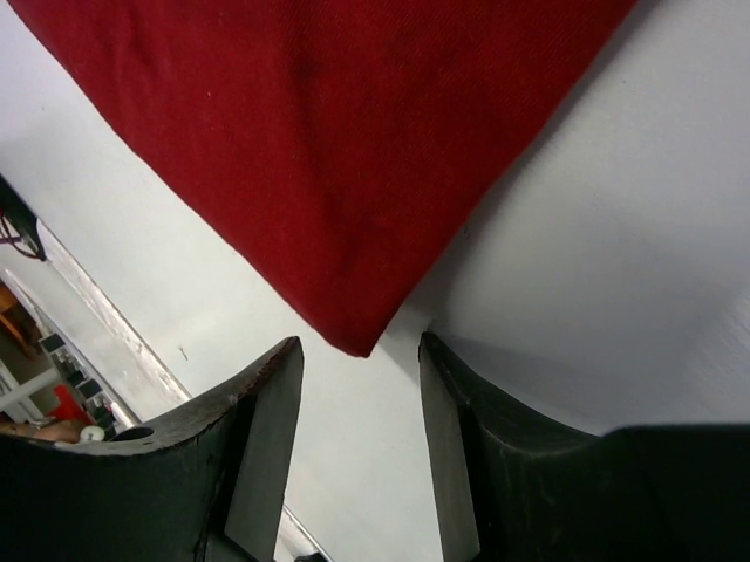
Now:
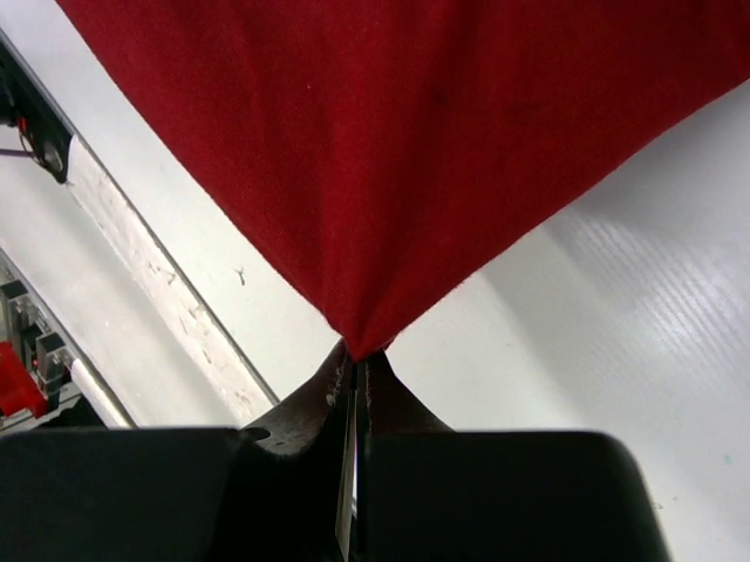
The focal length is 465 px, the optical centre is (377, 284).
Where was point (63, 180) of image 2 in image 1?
[44, 258]
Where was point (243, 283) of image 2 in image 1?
[186, 359]
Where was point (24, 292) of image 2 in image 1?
[61, 344]
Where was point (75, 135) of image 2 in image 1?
[38, 218]
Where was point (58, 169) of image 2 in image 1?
[35, 250]
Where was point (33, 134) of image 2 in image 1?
[10, 219]
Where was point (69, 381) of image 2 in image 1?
[114, 419]
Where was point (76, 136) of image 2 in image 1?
[39, 219]
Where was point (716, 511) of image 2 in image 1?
out of view
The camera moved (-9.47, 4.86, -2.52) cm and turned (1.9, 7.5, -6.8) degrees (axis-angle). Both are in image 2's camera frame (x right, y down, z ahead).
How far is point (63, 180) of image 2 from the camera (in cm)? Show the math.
In image 1: (44, 258)
Lens distortion: small
With the camera's turn undone = (44, 258) rotated by (-1.9, -7.5, 6.8) degrees = (-52, 224)
Disparity in x = -52 - 63 = -115 px
Pixels from centre = -52 - 377 = -429 px
Depth = (focal length * move right - pixels from centre * move ahead) / disparity = (465 * (-9.47) - (-429) * (-2.52)) / (-115) = (-4403.55 - 1081.08) / (-115) = -5484.63 / (-115) = 47.7 cm
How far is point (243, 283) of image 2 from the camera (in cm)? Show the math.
In image 1: (186, 359)
Lens distortion: small
With the camera's turn undone = (186, 359) rotated by (-1.9, -7.5, 6.8) degrees = (100, 352)
Disparity in x = 100 - 243 = -143 px
Pixels from centre = 100 - 377 = -277 px
Depth = (focal length * move right - pixels from centre * move ahead) / disparity = (465 * (-9.47) - (-277) * (-2.52)) / (-143) = (-4403.55 - 698.04) / (-143) = -5101.59 / (-143) = 35.7 cm
